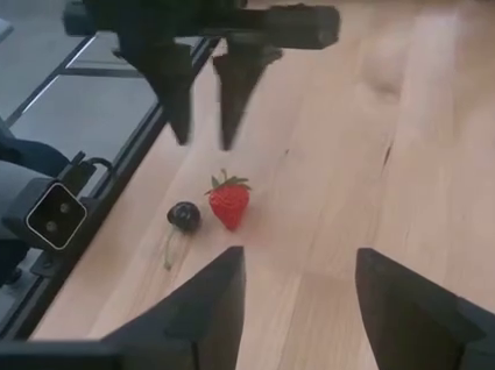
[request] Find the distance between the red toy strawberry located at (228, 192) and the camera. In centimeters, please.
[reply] Its depth is about 29.4 cm.
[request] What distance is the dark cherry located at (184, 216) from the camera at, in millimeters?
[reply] That's 302 mm.
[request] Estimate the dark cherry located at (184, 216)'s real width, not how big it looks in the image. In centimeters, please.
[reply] Something like 2.5 cm.
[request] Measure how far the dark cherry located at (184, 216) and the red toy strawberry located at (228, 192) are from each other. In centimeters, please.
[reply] Somewhere around 4.2 cm.
